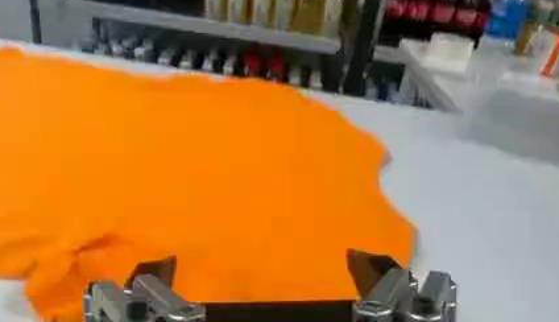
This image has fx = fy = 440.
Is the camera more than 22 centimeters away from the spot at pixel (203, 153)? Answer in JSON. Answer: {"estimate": true}
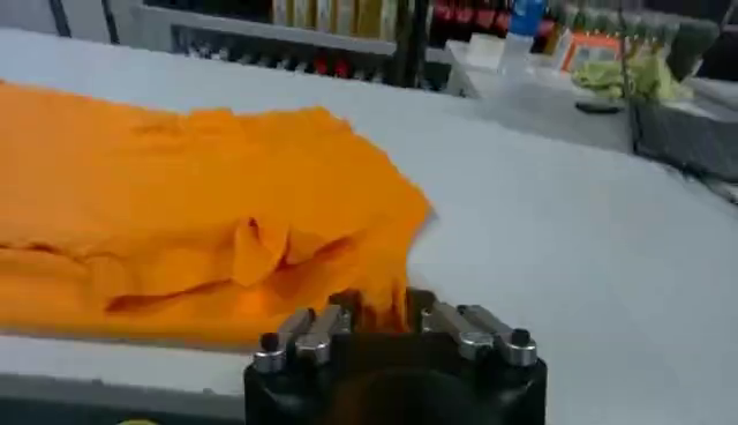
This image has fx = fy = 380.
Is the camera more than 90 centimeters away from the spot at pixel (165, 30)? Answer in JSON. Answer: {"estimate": true}
